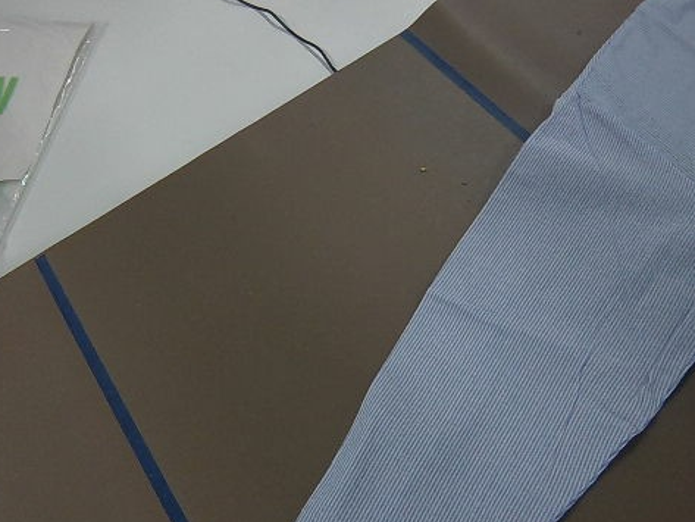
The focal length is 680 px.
Comparing the spot at pixel (121, 236) with the spot at pixel (572, 363), the nearer to the camera is the spot at pixel (572, 363).
Comparing the spot at pixel (210, 143) with the spot at pixel (560, 421), the nearer to the camera is the spot at pixel (560, 421).
Comparing the spot at pixel (587, 437) with the spot at pixel (122, 162), the nearer to the camera is the spot at pixel (587, 437).
